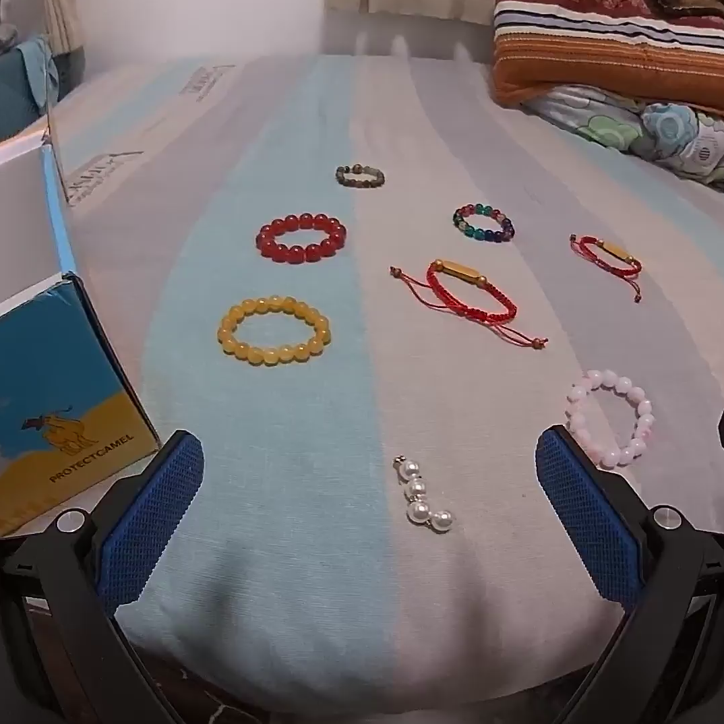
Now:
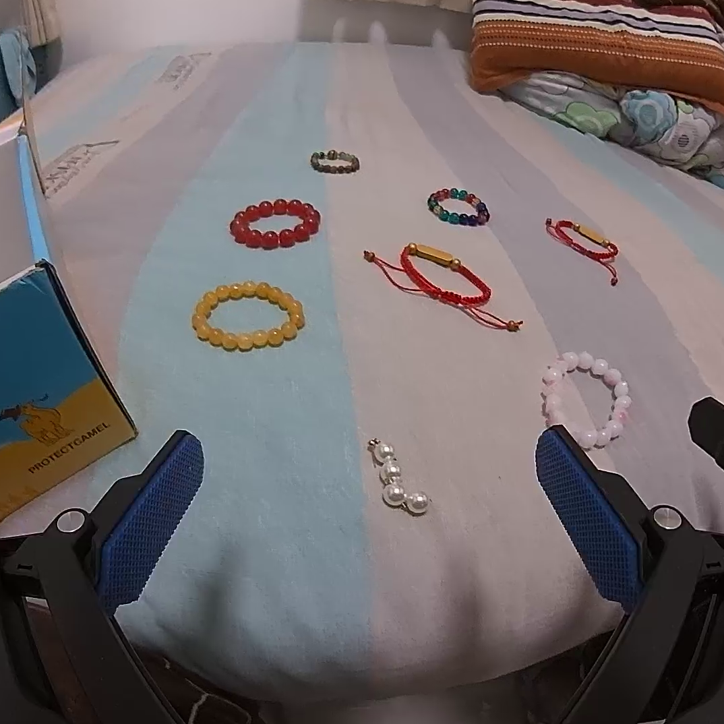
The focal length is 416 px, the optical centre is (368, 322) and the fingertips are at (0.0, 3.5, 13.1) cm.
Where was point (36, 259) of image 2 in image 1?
[62, 271]
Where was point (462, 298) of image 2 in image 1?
[488, 315]
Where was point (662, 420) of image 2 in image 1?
[686, 437]
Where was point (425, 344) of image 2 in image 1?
[451, 362]
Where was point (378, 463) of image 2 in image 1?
[403, 480]
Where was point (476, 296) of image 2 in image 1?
[501, 314]
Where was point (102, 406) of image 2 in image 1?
[127, 418]
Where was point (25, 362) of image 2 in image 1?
[50, 374]
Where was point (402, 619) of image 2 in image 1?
[424, 635]
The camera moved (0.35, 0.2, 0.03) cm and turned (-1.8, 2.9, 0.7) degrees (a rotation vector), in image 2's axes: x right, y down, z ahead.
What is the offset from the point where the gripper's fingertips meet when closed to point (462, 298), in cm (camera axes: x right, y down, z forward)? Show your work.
Same point in image 1: (488, 315)
Lens distortion: small
Corrected for the turn = (488, 315) rotated by (1.8, -2.9, -0.7) degrees = (465, 301)
Disparity in x = 465 − 462 = 3 px, too small to triangulate
Depth by eye ≈ 28.5 cm
Right of the camera ≈ 6.6 cm
Down from the camera ≈ -1.7 cm
From the fingertips = (right, down, depth) − fingertips = (6.6, -1.7, 28.5) − (0.0, 3.5, 13.1) = (6.6, -5.2, 15.4) cm
Is that point where the fingertips would close? no
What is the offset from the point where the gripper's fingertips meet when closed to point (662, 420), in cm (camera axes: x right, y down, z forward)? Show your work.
Same point in image 1: (686, 437)
Lens distortion: too large to triangulate
Depth by eye ≈ 23.0 cm
Right of the camera ≈ 20.5 cm
Down from the camera ≈ 6.9 cm
From the fingertips = (right, down, depth) − fingertips = (20.5, 6.9, 23.0) − (0.0, 3.5, 13.1) = (20.5, 3.4, 9.9) cm
Is that point where the fingertips would close? no
